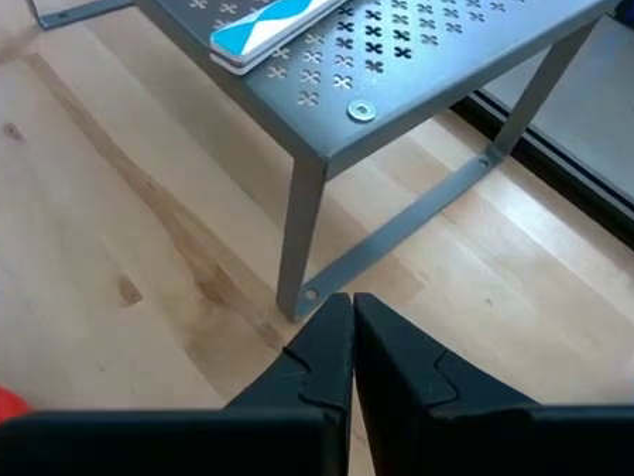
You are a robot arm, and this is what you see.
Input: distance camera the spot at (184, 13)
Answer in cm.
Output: 17.0 centimeters.
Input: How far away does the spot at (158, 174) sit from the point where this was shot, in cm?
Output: I'd estimate 29.7 centimeters.
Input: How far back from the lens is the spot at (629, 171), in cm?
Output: The spot at (629, 171) sits about 163.8 centimeters away.
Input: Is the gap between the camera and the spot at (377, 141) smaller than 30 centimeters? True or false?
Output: true
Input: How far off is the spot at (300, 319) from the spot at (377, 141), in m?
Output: roughly 0.129 meters
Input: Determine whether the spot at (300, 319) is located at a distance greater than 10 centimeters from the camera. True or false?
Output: true
